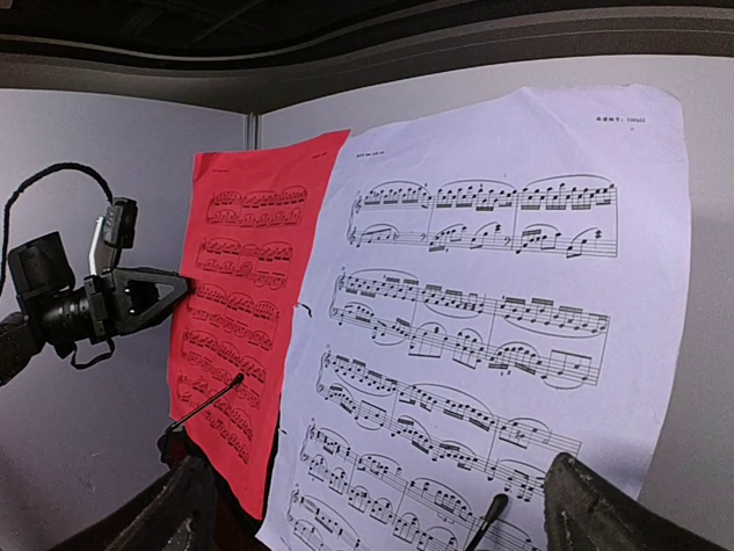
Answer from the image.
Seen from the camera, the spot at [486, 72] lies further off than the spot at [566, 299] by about 0.438 m.
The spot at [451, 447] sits 0.156 m from the camera.
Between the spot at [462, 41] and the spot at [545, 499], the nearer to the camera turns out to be the spot at [545, 499].
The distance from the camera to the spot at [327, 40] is 2.468 m.
